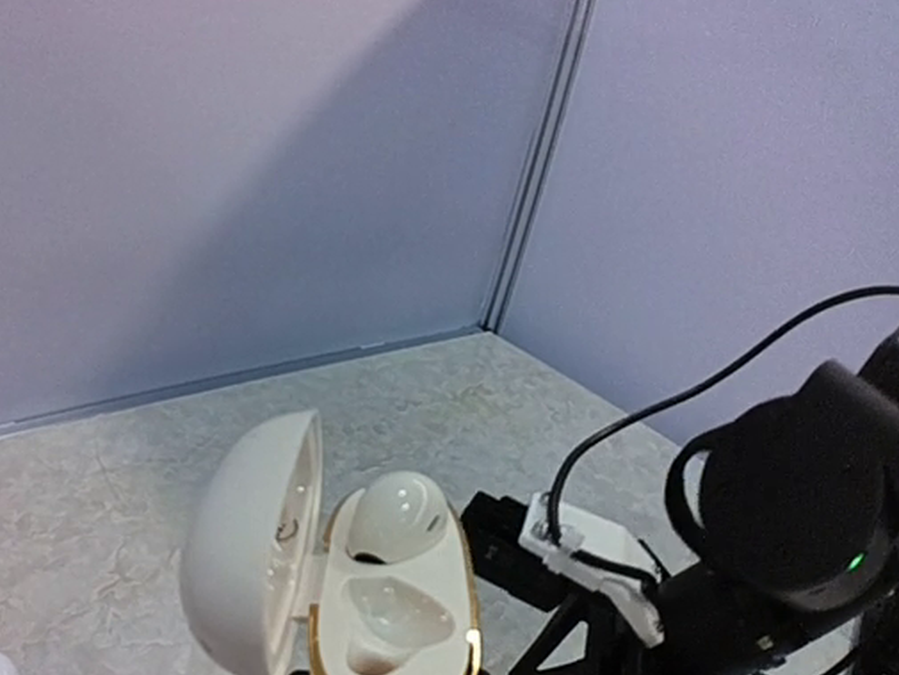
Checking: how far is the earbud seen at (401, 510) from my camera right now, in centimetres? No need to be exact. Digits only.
9
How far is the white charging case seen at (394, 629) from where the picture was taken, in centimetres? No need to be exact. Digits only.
8
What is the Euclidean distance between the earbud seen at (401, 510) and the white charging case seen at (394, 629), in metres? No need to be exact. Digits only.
0.02
